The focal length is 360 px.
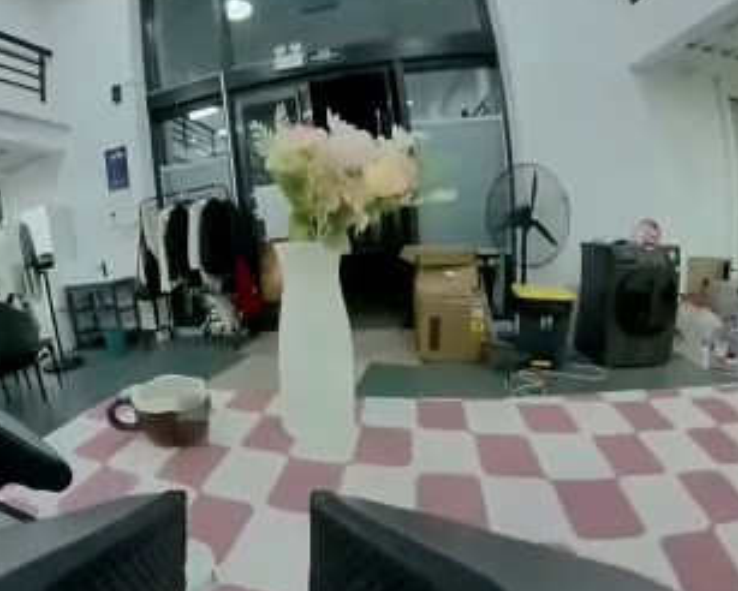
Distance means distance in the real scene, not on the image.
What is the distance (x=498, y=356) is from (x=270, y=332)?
6.834 feet

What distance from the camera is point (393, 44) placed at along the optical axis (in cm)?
301.3

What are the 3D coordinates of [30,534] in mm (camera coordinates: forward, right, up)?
(40, -61, -46)

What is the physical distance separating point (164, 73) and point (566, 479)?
435.5cm

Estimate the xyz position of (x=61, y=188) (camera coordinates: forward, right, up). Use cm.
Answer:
(297.7, -325.2, 127.6)

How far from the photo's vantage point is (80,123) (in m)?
2.879

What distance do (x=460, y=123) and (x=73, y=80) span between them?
398.3 cm

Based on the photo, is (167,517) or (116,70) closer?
(167,517)

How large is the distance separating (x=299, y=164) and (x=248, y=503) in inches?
12.69

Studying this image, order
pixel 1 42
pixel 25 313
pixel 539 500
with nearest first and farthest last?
pixel 539 500
pixel 25 313
pixel 1 42

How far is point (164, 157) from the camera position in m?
3.280

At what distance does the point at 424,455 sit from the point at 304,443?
0.139 meters

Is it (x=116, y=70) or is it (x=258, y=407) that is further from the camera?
(x=116, y=70)

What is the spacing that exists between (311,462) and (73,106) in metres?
4.499

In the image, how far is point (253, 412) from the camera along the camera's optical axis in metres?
0.479

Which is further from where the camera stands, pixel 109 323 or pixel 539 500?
pixel 109 323

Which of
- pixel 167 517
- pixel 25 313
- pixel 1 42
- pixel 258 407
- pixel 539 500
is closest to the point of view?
pixel 167 517

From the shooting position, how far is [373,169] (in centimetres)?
32.8

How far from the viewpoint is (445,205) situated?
10.760 feet

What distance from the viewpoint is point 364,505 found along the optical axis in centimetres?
8.5

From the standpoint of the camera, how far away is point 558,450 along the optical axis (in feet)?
1.297

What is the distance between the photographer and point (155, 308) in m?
3.188

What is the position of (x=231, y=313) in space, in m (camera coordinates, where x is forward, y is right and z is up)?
(3.104, -1.215, -0.155)
